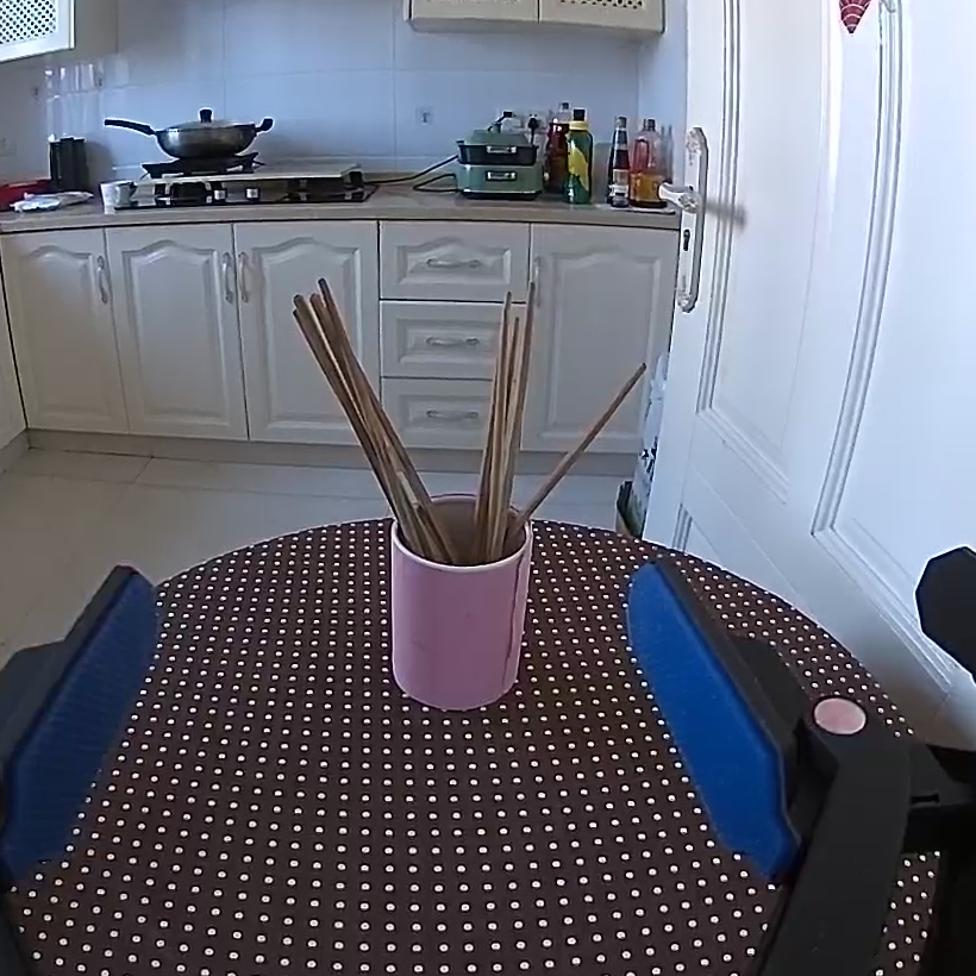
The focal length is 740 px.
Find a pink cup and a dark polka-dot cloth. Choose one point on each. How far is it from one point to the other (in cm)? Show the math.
Pink cup: at (457, 623), depth: about 37.8 cm
Dark polka-dot cloth: at (338, 919), depth: about 26.6 cm
Gap across the image: about 12.8 cm
Depth gap = 37.8 - 26.6 = 11.2 cm
Straight-line distance = sqrt(gap across the image^2 + depth gap^2) = sqrt(12.8^2 + 11.2^2) = 17.0 cm
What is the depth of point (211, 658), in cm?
44.0
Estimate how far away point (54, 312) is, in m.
2.038
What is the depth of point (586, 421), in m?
2.016
